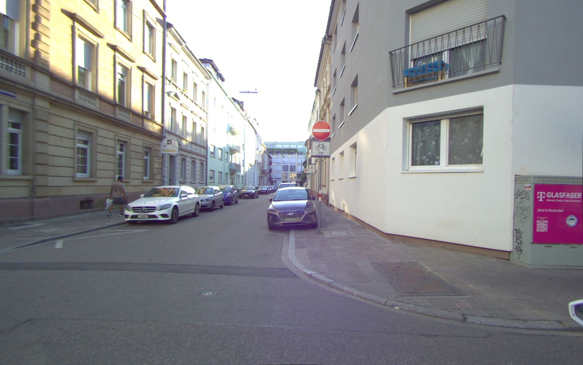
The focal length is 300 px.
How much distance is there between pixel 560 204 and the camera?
5.56 meters

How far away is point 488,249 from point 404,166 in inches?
103

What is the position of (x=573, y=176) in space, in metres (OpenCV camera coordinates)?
(5.20, -0.15, 5.56)

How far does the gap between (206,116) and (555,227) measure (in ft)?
101

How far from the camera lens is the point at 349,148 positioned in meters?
13.3

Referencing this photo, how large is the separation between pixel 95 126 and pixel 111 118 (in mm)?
1042

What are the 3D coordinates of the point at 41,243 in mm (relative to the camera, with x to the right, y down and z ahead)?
(-6312, 1399, 7466)

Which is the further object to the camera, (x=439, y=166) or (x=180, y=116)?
(x=180, y=116)

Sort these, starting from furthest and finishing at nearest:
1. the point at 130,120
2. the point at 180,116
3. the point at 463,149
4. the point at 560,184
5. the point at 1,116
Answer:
the point at 180,116 > the point at 130,120 > the point at 1,116 > the point at 463,149 > the point at 560,184

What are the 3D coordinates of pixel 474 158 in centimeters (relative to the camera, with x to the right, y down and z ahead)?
(408, -57, 674)

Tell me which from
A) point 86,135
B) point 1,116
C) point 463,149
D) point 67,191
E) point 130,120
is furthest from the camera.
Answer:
point 130,120

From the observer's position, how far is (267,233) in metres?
9.74

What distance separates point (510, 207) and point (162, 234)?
857 cm

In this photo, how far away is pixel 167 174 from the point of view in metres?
23.1

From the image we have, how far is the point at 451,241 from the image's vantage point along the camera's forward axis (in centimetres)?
680

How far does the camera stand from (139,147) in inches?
716

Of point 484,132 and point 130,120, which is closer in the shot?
point 484,132

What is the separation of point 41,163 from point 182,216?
5385mm

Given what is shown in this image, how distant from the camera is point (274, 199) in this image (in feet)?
34.4

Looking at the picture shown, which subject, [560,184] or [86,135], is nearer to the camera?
[560,184]

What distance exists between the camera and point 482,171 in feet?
20.7

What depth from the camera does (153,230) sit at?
950 cm

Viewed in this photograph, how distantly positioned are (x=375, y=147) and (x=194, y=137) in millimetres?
23089
